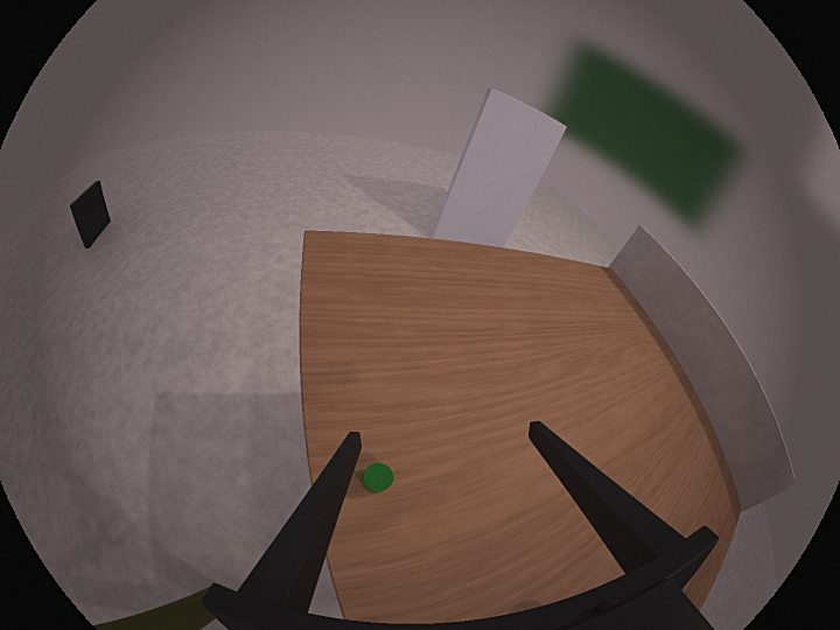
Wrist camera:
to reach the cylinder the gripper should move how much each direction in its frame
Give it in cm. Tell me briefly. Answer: Head 4.3 cm left, 8.0 cm down and 7.8 cm forward.
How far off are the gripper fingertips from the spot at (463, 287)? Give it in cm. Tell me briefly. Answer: My estimate: 32.4 cm.
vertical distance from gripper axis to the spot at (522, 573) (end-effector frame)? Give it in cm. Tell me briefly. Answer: That's 19.0 cm down, gripper frame.
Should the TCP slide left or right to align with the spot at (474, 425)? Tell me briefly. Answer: I'm going with right.
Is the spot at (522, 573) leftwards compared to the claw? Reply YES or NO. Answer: NO
